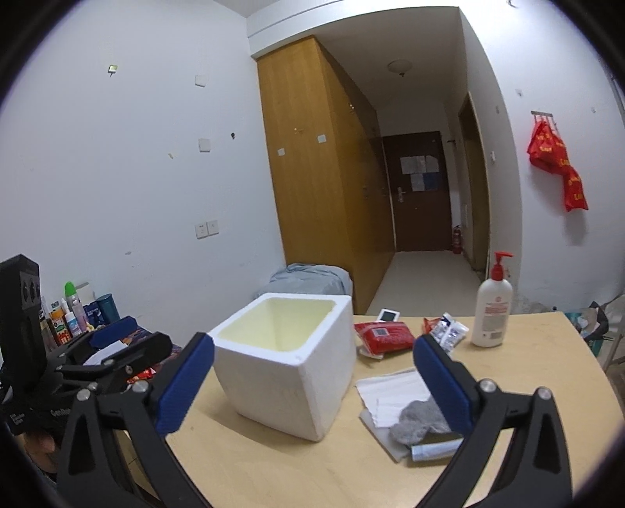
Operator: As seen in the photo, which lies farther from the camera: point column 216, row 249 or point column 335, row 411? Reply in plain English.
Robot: Between point column 216, row 249 and point column 335, row 411, the object deeper in the scene is point column 216, row 249.
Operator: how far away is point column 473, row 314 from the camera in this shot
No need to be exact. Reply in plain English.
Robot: The distance from the camera to point column 473, row 314 comes out to 1.7 meters.
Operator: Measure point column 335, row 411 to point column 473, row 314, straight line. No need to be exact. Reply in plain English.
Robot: Taking depth into account, point column 335, row 411 and point column 473, row 314 are 2.0 meters apart.
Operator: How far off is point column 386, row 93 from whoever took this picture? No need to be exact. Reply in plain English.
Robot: Point column 386, row 93 is at a depth of 2.7 meters.
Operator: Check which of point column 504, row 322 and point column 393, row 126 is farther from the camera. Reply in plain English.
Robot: Of point column 504, row 322 and point column 393, row 126, the more distant from the viewpoint is point column 393, row 126.
